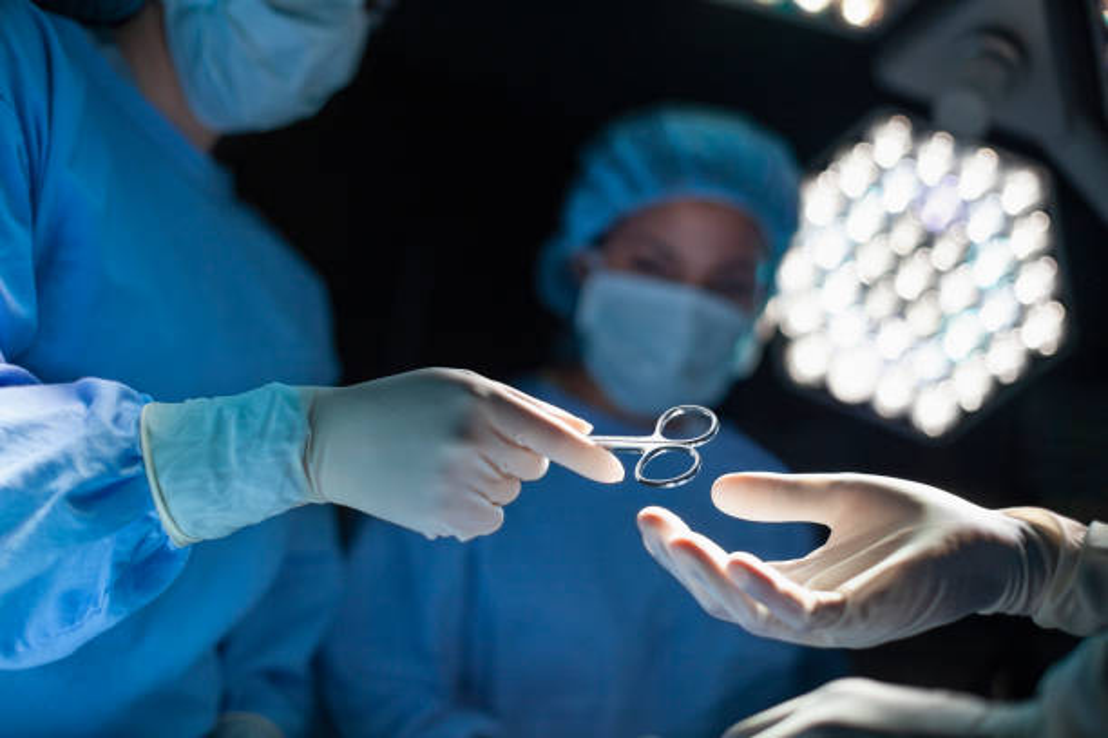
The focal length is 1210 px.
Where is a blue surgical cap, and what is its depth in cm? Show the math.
Location: (670, 176)
Endpoints: (545, 245), (786, 145)
Size in pixels = sqrt((786 - 545)^2 + (245 - 145)^2) = 261 px
Physical size ≈ 24.1 cm
Depth = focal length * physical size / size in pixels = 1210 * 24.1 / 261 = 111.7 cm
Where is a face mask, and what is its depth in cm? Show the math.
Location: (661, 342)
Endpoints: (574, 321), (754, 364)
Size in pixels = sqrt((754 - 574)^2 + (364 - 321)^2) = 185 px
Physical size ≈ 15.5 cm
Depth = focal length * physical size / size in pixels = 1210 * 15.5 / 185 = 101.4 cm
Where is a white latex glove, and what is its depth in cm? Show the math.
Location: (359, 453)
Endpoints: (145, 463), (609, 453)
Size in pixels = sqrt((609 - 145)^2 + (463 - 453)^2) = 464 px
Physical size ≈ 24.9 cm
Depth = focal length * physical size / size in pixels = 1210 * 24.9 / 464 = 64.9 cm
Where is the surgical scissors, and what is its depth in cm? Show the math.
Location: (665, 445)
Endpoints: (598, 444), (717, 429)
Size in pixels = sqrt((717 - 598)^2 + (444 - 429)^2) = 120 px
Physical size ≈ 6.7 cm
Depth = focal length * physical size / size in pixels = 1210 * 6.7 / 120 = 67.6 cm
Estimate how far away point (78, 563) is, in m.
0.619
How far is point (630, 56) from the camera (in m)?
1.256
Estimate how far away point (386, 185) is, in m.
1.245
